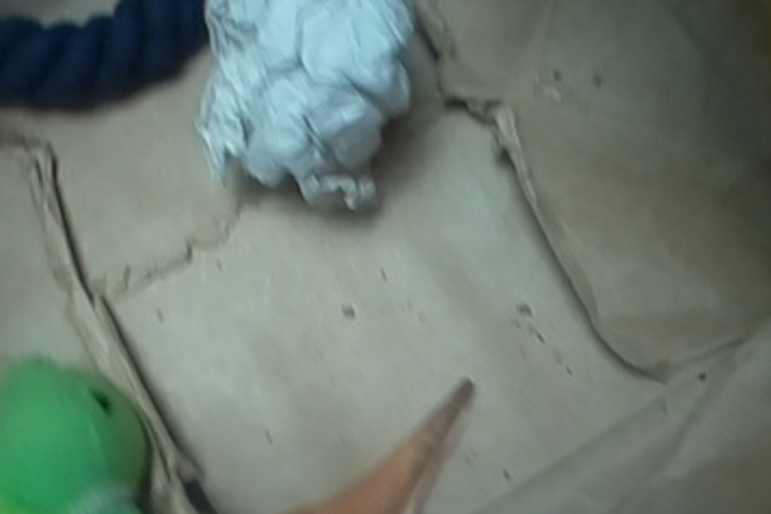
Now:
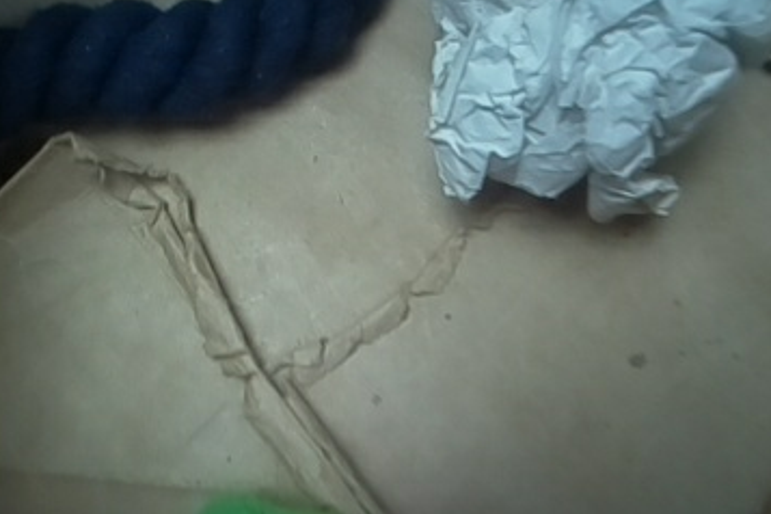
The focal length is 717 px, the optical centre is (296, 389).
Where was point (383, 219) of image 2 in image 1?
[186, 191]
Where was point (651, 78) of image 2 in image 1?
[297, 105]
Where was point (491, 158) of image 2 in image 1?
[226, 152]
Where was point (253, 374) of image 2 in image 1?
[74, 284]
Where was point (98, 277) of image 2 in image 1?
out of view
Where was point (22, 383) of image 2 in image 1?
out of view
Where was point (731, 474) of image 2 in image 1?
[398, 401]
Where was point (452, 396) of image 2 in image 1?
[214, 322]
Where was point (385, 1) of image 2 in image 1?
[205, 37]
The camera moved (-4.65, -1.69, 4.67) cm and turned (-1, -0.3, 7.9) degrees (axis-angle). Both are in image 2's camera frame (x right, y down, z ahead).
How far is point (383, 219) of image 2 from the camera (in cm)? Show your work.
Same point in image 1: (186, 191)
Lens distortion: small
Corrected for the turn = (186, 191) rotated by (1, 0.3, -7.9) degrees = (162, 195)
Parallax in x = 162 - 383 = -221 px
Pixels from centre = 162 - 296 = -134 px
Depth = (focal length * move right - pixels from centre * move ahead) / parallax = (717 * (-4.65) - (-134) * 4.67) / (-221) = (-3334.05 - (-625.78)) / (-221) = -2708.27 / (-221) = 12.3 cm
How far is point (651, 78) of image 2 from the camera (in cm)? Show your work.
Same point in image 1: (297, 105)
Lens distortion: too large to triangulate
Estimated depth: about 7.8 cm
